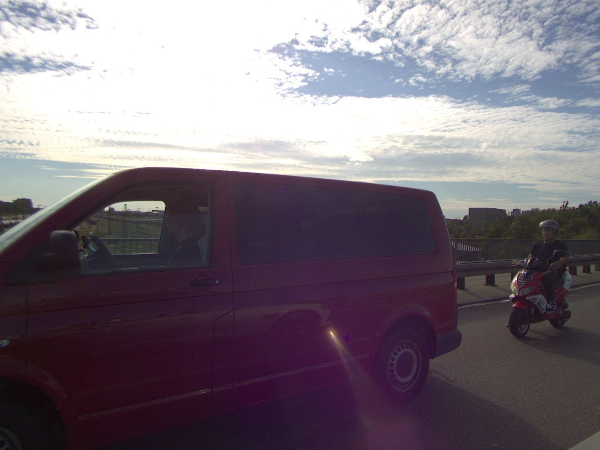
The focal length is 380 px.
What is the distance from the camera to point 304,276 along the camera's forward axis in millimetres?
2790

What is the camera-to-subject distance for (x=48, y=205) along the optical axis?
80.9 inches

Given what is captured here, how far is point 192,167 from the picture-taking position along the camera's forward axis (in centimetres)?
265

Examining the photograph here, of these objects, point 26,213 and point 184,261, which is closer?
point 26,213

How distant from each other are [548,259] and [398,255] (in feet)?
13.4

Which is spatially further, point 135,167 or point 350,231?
point 350,231

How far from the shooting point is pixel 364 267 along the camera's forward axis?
3097 mm

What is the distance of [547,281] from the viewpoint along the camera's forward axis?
5683 mm

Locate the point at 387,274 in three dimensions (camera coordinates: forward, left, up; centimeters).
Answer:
(327, -77, -41)

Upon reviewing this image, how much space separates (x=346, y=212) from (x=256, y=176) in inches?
32.8

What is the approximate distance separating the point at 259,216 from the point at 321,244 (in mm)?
885

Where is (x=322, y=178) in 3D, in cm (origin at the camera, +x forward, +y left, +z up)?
(311, -18, 37)

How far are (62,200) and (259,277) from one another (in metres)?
1.26

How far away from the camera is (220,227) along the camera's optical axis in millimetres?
2567

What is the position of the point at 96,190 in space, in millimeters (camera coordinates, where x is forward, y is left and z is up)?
(2222, 1202, 192)

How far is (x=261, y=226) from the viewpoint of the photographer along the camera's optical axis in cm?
444

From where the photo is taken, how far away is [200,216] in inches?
111

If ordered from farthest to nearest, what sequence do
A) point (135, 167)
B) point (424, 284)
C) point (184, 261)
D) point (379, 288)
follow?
point (424, 284)
point (379, 288)
point (184, 261)
point (135, 167)

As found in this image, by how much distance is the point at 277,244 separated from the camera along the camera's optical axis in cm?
448

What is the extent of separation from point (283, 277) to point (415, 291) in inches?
53.6

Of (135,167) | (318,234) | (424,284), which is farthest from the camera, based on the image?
(318,234)

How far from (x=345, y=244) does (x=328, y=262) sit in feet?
0.92
